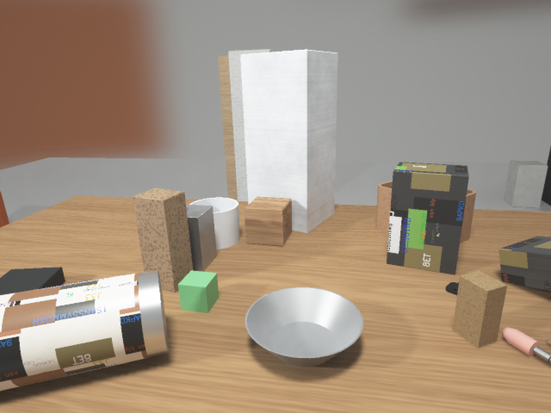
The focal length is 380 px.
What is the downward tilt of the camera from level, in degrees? 18
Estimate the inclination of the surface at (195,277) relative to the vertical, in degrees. 90
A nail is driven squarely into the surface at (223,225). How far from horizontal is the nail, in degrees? 1
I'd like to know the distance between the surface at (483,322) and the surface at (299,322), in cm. 15
